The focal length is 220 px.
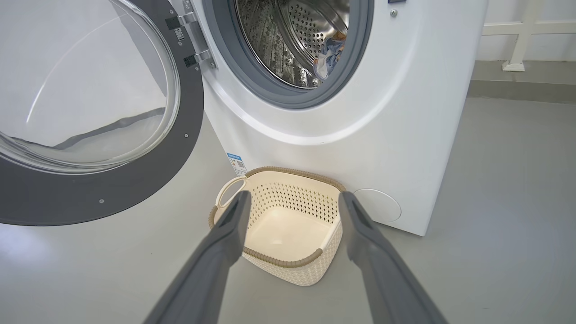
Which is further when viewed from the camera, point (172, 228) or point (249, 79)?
point (172, 228)

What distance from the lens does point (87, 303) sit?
1.708 ft

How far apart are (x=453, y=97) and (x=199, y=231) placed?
2.143 ft

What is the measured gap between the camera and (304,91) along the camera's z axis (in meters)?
0.444

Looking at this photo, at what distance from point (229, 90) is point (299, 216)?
36.4 cm

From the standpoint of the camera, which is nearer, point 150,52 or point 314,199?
point 150,52

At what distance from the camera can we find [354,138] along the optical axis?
0.397m

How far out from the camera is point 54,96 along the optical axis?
321 millimetres

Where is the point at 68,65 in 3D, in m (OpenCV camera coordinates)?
(-0.338, -0.148, 0.322)

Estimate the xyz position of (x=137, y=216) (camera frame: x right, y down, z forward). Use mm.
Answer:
(-527, 190, 761)

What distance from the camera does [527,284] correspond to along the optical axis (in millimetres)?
365

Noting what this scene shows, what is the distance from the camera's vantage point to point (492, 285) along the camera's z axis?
0.378m

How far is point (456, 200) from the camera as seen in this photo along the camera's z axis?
0.534 meters

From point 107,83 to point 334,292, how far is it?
0.558 meters

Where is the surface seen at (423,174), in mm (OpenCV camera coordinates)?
(222, 21, 365)

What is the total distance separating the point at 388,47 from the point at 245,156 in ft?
1.510

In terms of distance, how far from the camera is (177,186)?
846mm

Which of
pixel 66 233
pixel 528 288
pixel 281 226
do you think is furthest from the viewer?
pixel 66 233

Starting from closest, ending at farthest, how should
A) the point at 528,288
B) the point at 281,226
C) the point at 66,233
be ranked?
the point at 528,288 < the point at 281,226 < the point at 66,233

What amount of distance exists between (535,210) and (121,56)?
88.9 cm

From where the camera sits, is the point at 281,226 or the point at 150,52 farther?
the point at 281,226

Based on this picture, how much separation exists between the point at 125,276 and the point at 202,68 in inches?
22.26

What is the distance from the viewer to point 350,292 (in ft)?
1.384
